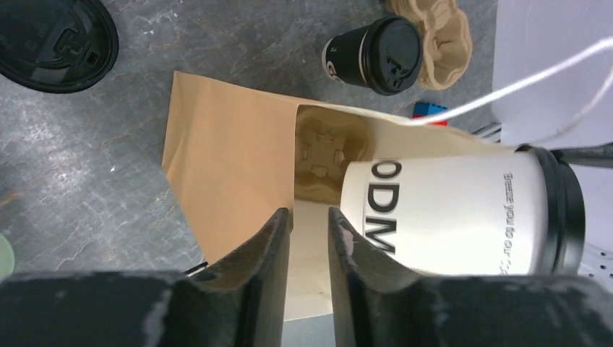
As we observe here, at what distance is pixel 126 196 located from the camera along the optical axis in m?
0.353

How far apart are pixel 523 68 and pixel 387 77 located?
486 millimetres

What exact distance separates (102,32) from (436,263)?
0.319m

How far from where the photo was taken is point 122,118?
13.04 inches

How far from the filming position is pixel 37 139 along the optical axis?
0.298m

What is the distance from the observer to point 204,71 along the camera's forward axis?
363 mm

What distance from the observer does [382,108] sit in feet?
1.727

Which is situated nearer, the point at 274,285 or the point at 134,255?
the point at 274,285

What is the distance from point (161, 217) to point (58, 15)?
22.4cm

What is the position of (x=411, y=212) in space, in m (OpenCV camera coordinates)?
(0.056, 0.021, 0.174)

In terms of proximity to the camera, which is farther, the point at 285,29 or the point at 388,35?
the point at 285,29

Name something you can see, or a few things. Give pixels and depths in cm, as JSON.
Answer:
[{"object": "flat round black plastic lid", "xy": [50, 32], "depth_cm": 25.0}, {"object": "brown pulp cup tray", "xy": [329, 148], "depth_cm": 34.3}]

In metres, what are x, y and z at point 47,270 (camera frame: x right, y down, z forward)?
(-0.283, 0.103, 0.331)

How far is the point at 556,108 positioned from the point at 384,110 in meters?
0.395

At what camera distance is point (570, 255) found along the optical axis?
14.1 cm

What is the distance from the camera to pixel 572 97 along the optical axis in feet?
1.993

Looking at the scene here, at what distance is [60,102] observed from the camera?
300 millimetres

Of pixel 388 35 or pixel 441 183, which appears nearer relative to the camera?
pixel 441 183
